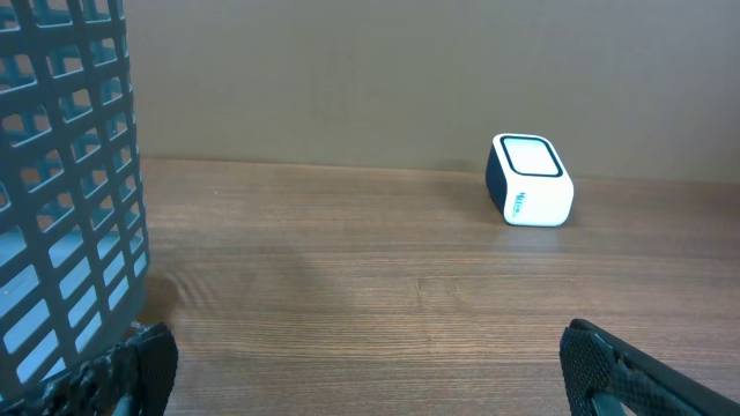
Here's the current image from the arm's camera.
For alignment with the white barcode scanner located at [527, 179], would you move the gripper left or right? right
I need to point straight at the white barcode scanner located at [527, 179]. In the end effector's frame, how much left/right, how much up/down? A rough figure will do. right: 8 in; down: 4 in
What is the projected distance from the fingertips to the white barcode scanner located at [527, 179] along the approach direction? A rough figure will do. 15 in
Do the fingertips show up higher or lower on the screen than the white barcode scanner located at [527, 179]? lower
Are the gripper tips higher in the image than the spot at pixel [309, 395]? yes
